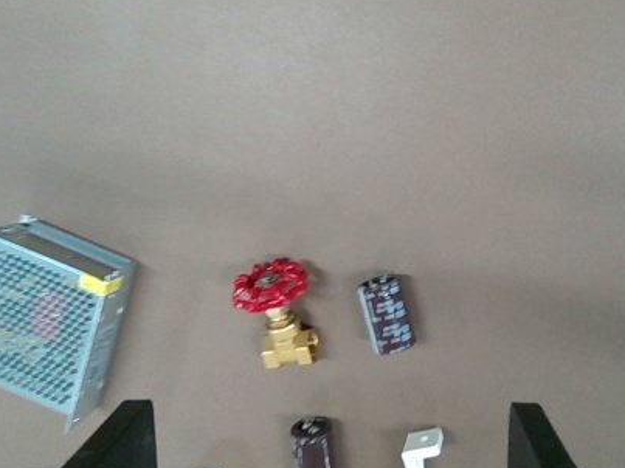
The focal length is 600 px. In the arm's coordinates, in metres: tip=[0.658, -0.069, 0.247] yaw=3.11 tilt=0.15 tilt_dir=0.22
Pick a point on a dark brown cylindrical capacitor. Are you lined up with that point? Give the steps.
Dark brown cylindrical capacitor: pixel (314, 430)
Going straight down, the gripper lands at: (409, 252)
Gap right in the picture ≈ -0.068 m
Gap up in the picture ≈ -0.126 m
Picture right, in the arm's axes = (cos(yaw), sin(yaw)) = (cos(3.11), sin(3.11)) = (-1.000, 0.032)
Picture up, in the arm's axes = (-sin(yaw), cos(yaw)) = (-0.032, -1.000)
Move = gap right × picture right + gap up × picture up = -0.068 × (-1.000, 0.032) + (-0.126) × (-0.032, -1.000) = (0.072, 0.124) m
Goal = tip + move = (0.658, -0.069) + (0.072, 0.124) = (0.730, 0.055) m
Distance to move = √(0.072² + 0.124²) = 0.143 m
Lined up (within 0.02 m)? 0.143 ≥ 0.02, so no
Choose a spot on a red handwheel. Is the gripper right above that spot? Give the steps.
Red handwheel: pixel (276, 282)
Going straight down, the gripper lands at: (409, 252)
Gap right in the picture ≈ -0.084 m
Gap up in the picture ≈ -0.015 m
Picture right, in the arm's axes = (cos(yaw), sin(yaw)) = (cos(3.11), sin(3.11)) = (-1.000, 0.032)
Picture up, in the arm's axes = (-sin(yaw), cos(yaw)) = (-0.032, -1.000)
Move = gap right × picture right + gap up × picture up = -0.084 × (-1.000, 0.032) + (-0.015) × (-0.032, -1.000) = (0.084, 0.012) m
Goal = tip + move = (0.658, -0.069) + (0.084, 0.012) = (0.742, -0.057) m
Distance to move = √(0.084² + 0.012²) = 0.085 m
Lined up (within 0.02 m)? 0.085 ≥ 0.02, so no
